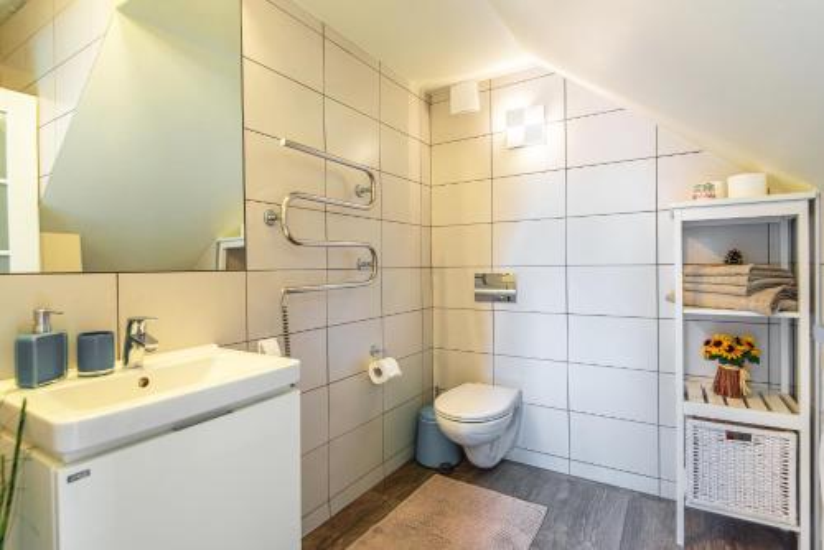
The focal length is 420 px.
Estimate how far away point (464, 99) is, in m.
2.225
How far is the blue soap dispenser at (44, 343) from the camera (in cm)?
92.5
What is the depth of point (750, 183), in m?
1.488
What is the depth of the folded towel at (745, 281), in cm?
145.0
